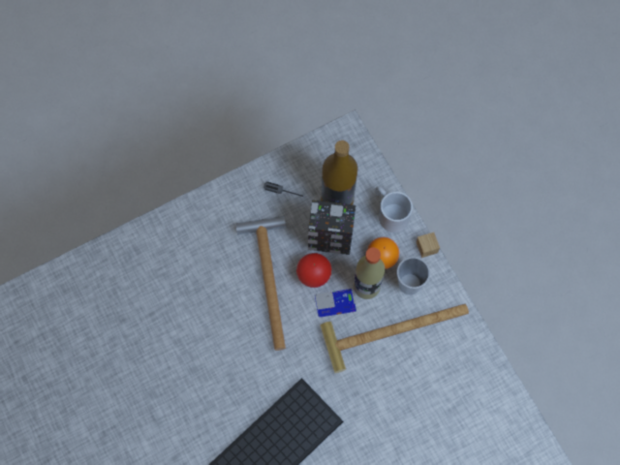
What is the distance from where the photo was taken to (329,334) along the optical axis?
241.9cm

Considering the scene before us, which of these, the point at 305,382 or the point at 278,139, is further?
the point at 278,139

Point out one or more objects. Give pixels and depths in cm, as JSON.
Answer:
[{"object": "box", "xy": [330, 227], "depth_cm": 237.0}]

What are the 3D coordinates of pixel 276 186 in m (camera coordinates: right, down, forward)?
(-0.076, -0.105, 2.537)

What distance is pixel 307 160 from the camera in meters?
2.58

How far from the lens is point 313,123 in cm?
343.8

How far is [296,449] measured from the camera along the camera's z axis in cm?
234.7

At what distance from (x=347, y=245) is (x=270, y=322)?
0.776 feet

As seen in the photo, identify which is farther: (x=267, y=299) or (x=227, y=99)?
(x=227, y=99)

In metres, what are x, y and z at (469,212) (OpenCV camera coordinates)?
(0.478, -0.060, 3.347)

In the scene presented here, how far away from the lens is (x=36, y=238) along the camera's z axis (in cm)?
330.8

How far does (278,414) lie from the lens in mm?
2371

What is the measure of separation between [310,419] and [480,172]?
4.206ft

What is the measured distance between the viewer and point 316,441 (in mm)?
2354

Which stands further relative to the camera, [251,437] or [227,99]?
[227,99]

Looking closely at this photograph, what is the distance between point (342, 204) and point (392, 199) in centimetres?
17.0

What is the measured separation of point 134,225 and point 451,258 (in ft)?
3.71

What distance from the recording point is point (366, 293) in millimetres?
2424
